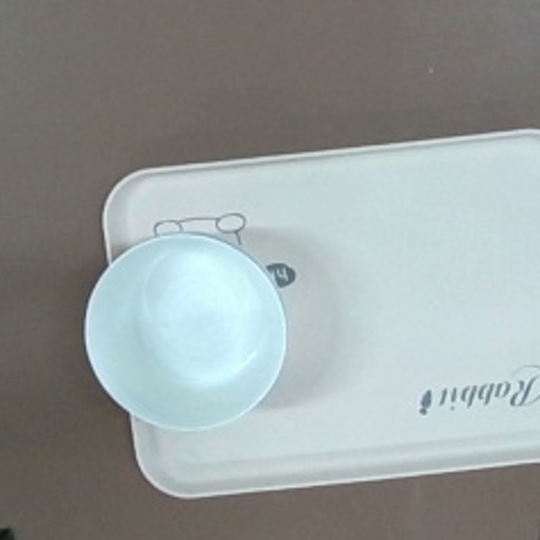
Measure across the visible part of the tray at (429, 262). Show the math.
Actual size ≈ 21.9 cm
Edge pixels: (337, 149), (371, 476)
Size in pixels = √((371 − 337)² + (476 − 149)²) = 329 px
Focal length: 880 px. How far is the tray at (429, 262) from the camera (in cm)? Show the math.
Distance = focal length × actual size ÷ size in pixels = 880 × 21.9 ÷ 329 = 58.6 cm
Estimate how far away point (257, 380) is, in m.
0.535
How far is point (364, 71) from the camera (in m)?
0.556
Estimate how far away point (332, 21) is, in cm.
55.2
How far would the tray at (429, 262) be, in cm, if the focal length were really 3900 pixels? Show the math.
Distance = focal length × actual size ÷ size in pixels = 3900 × 21.9 ÷ 329 = 259.6 cm
